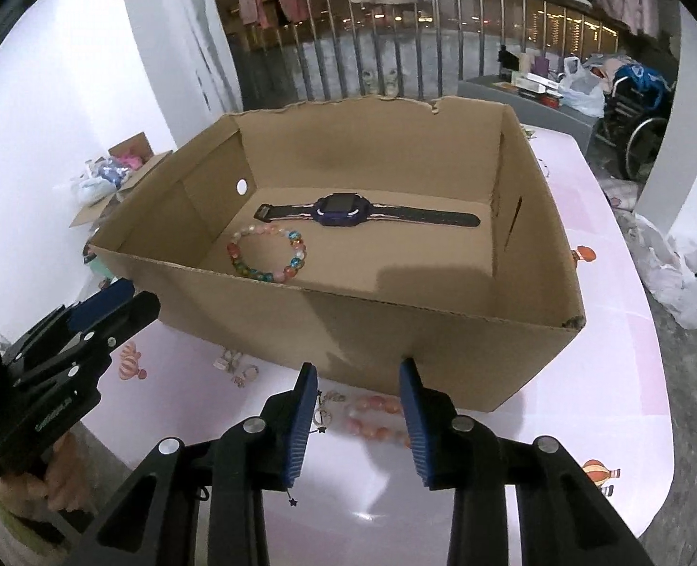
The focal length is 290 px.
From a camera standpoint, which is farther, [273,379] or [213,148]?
[213,148]

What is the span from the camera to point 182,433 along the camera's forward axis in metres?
0.18

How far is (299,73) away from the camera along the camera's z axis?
1917 millimetres

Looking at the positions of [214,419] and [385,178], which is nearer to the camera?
[214,419]

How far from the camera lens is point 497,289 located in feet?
0.68

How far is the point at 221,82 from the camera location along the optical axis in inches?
41.13

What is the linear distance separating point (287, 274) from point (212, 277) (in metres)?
0.14

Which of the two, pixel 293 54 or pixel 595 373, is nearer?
pixel 595 373

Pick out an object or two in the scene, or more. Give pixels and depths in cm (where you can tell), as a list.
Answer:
- colourful bead bracelet [267,254]
- pink table [613,365]
- purple watch [346,210]: 27.8 cm
- open cardboard box [408,336]: 10.4 cm
- orange bead bracelet [375,420]
- plastic bag [680,279]

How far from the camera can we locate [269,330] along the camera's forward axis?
0.482 ft

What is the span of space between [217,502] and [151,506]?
1.8cm

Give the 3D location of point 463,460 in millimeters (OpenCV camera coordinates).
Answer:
(29, 44, 60)

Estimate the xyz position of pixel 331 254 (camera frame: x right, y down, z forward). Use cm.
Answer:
(-1.5, -2.6, 26.3)

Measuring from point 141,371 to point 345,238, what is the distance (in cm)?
23.6

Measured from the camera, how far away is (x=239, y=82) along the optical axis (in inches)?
44.36

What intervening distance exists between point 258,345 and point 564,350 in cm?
21.9

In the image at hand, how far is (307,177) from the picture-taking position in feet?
1.09

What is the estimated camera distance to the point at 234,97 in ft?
3.79
